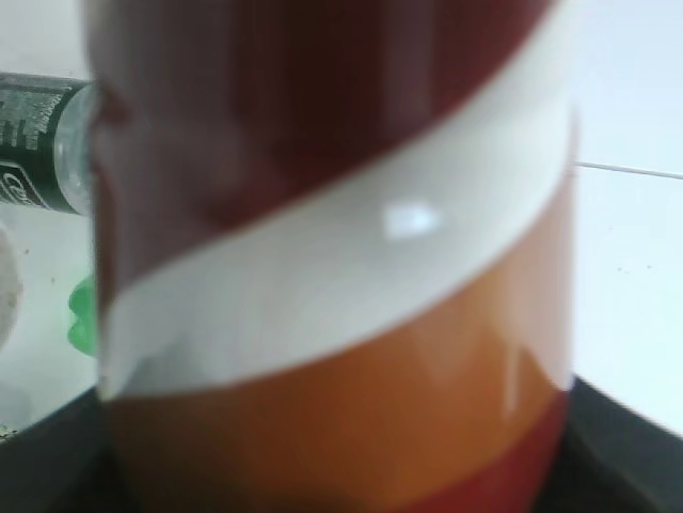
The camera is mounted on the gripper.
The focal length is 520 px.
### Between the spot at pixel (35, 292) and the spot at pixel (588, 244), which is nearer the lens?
The spot at pixel (35, 292)

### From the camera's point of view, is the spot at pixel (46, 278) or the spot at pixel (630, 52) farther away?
The spot at pixel (630, 52)

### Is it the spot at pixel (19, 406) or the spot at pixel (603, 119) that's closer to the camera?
The spot at pixel (19, 406)

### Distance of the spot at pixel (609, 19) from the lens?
35cm

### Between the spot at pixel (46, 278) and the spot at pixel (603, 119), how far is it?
37cm

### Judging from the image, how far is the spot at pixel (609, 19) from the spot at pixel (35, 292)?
40cm

